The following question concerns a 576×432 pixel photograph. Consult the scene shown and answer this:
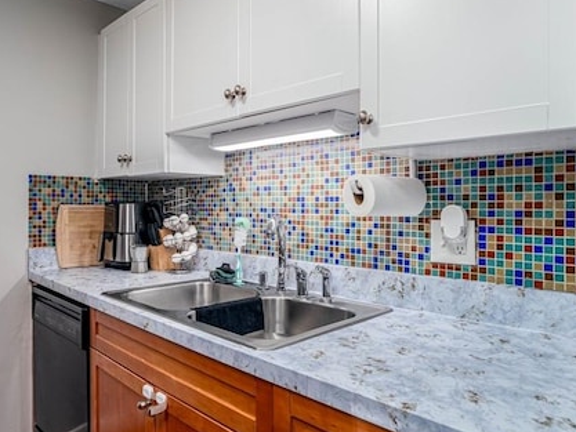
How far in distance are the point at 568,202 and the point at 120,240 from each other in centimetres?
181

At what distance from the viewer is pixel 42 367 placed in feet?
6.55

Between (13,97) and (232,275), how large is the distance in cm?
139

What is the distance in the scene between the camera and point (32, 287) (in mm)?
2094

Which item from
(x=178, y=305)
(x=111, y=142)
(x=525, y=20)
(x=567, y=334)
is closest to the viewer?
(x=525, y=20)

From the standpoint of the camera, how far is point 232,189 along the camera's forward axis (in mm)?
2054

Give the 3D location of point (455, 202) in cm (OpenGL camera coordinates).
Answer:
(49, 4, -134)

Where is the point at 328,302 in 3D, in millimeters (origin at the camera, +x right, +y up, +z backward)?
(131, -295, -1505)

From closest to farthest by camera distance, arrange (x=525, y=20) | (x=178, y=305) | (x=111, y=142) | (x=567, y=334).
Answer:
(x=525, y=20) → (x=567, y=334) → (x=178, y=305) → (x=111, y=142)

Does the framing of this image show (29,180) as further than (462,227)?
Yes

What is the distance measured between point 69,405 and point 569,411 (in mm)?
1731

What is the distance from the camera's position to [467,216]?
4.34ft

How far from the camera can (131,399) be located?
4.54 ft

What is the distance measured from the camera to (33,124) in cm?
209

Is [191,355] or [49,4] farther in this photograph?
[49,4]

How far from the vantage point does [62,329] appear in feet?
5.78

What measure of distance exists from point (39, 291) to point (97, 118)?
963mm

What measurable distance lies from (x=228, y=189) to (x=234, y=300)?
609 mm

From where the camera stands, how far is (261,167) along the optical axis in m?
1.91

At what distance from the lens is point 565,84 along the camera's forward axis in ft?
2.86

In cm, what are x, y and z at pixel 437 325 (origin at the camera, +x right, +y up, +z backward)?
(40, -30, -123)

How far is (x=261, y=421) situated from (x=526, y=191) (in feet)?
2.95

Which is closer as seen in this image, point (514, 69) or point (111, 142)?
point (514, 69)
